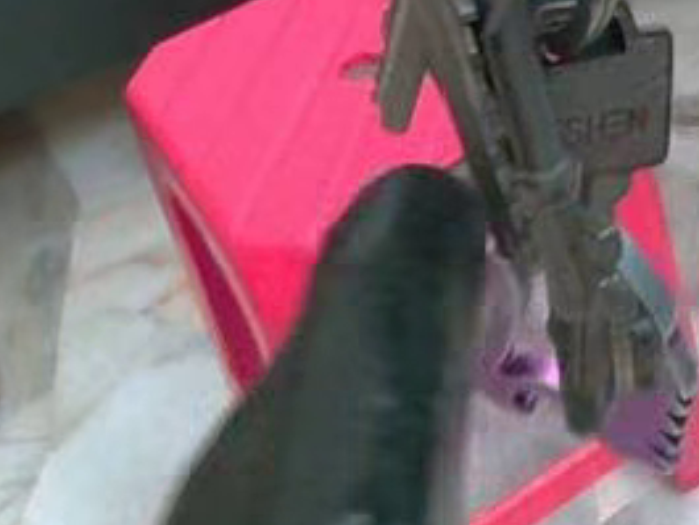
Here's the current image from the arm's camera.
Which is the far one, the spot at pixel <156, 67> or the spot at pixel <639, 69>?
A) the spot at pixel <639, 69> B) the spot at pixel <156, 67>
B
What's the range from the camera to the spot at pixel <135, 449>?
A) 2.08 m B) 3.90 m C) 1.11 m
C
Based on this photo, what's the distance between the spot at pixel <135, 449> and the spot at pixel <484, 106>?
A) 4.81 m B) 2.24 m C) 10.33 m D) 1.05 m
D
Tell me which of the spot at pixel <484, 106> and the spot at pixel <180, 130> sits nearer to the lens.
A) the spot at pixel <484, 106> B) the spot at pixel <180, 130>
A
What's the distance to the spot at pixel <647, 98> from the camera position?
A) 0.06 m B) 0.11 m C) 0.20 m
B
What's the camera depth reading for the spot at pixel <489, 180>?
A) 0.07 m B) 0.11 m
B
